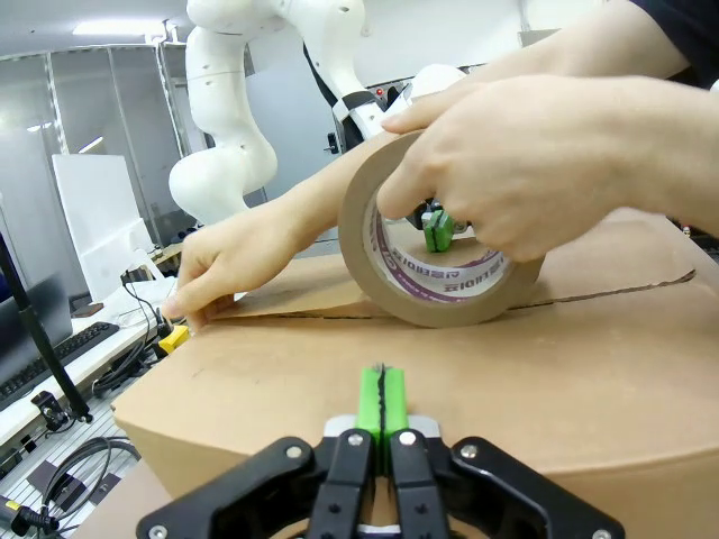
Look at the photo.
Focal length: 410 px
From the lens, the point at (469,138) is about 16 cm away.
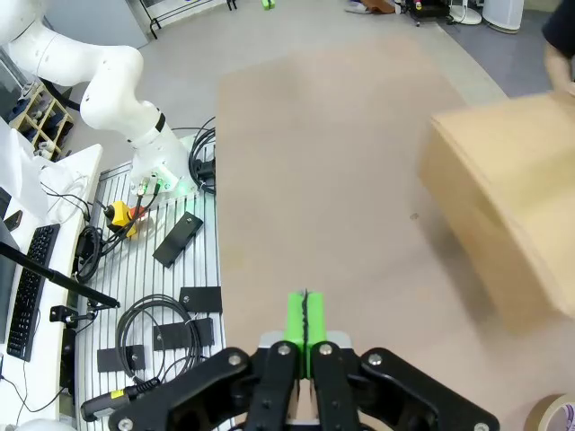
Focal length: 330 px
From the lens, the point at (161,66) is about 269 cm away.
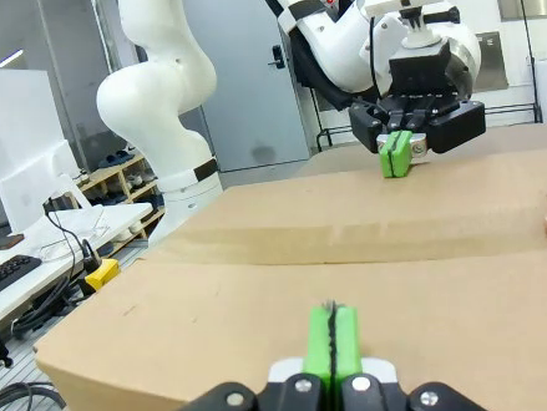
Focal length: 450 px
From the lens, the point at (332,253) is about 22 cm away.
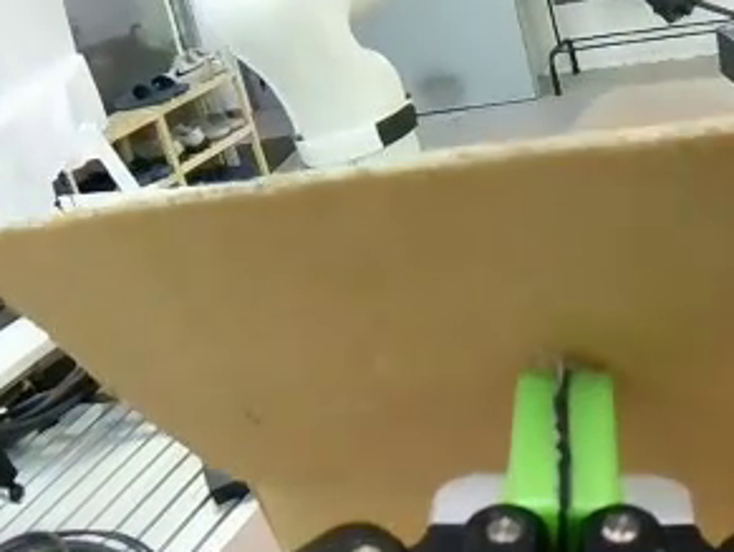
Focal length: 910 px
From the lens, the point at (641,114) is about 81 cm away.
